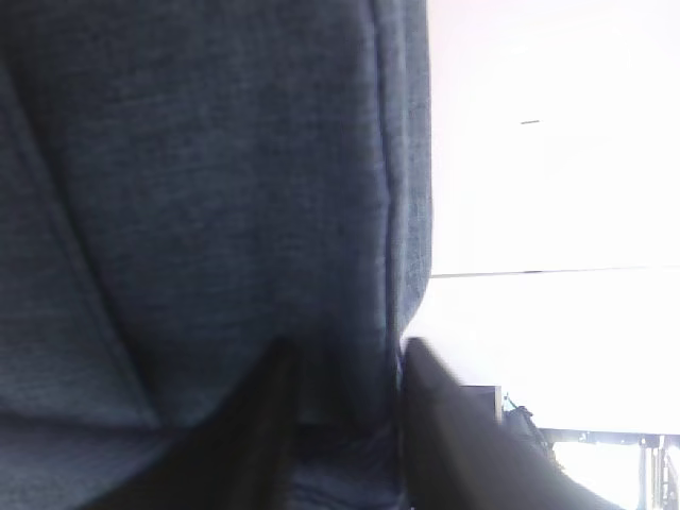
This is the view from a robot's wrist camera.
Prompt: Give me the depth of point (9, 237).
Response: 0.114 m.

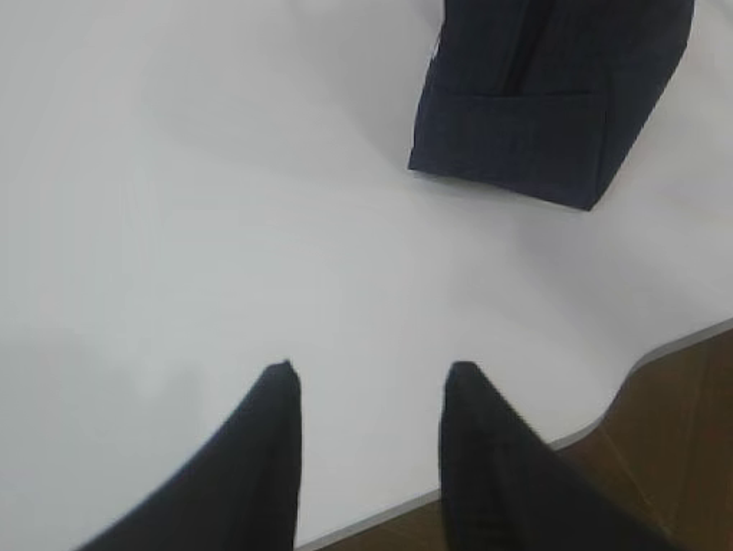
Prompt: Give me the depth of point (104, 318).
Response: 0.435 m.

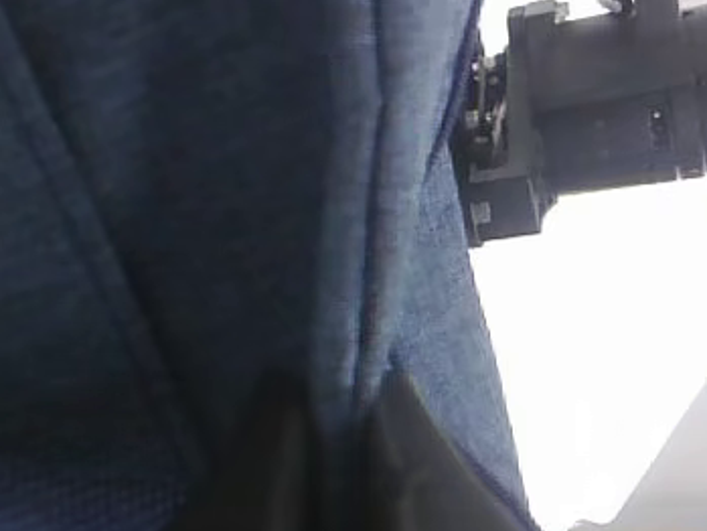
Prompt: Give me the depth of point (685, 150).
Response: 0.359 m.

